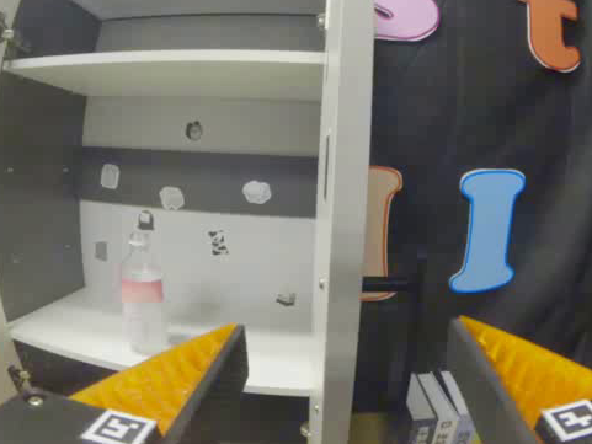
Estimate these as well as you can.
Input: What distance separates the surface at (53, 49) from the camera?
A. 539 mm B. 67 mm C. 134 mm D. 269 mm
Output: A.
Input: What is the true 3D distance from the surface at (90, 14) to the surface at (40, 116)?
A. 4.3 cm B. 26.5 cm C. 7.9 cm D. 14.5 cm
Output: B.
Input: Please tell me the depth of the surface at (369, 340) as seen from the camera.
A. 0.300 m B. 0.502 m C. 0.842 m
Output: C.
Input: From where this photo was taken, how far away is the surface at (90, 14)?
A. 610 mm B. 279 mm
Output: A.
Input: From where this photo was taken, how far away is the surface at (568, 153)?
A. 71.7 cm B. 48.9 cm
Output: A.
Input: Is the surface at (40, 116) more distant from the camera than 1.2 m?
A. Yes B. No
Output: B.
